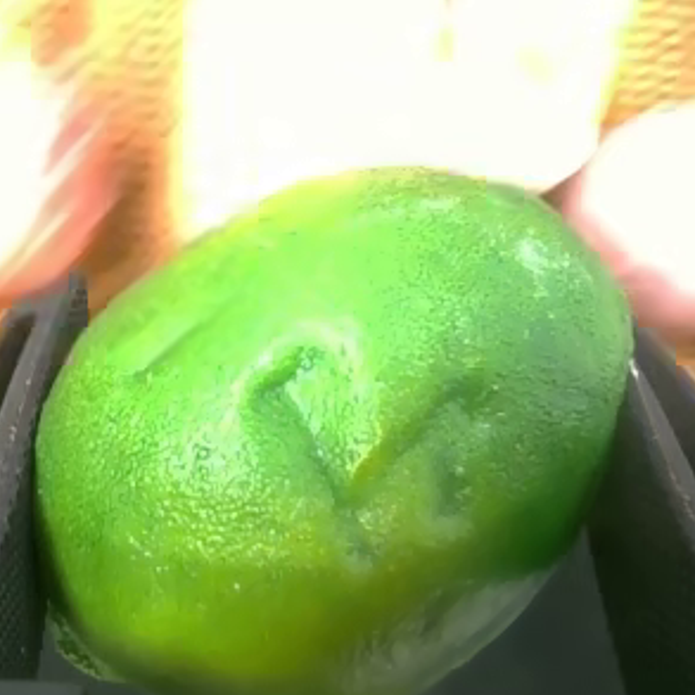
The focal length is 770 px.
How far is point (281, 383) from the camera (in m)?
0.08
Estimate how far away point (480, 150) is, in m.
0.21
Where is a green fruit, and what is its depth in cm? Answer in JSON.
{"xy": [330, 411], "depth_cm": 7.8}
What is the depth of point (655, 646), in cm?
8.8
